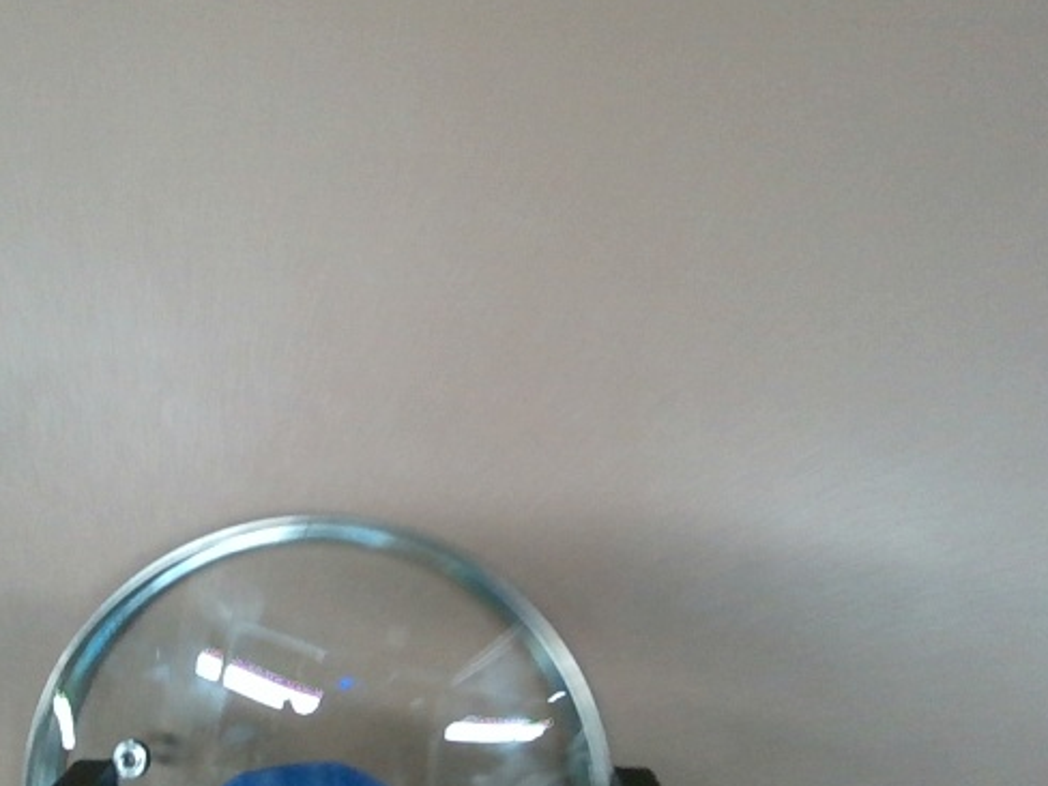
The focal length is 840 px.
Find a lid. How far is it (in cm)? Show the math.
Position in the image: (351, 733)
Opposite edges: (28, 762), (606, 762)
Size in the image = 606 − 28 = 578 px
Actual size ≈ 17.7 cm
Distance from the camera = focal length × actual size ÷ size in the image = 840 × 17.7 ÷ 578 = 25.7 cm
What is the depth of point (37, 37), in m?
0.25
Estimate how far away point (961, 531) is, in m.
0.26
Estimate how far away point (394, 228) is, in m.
0.25
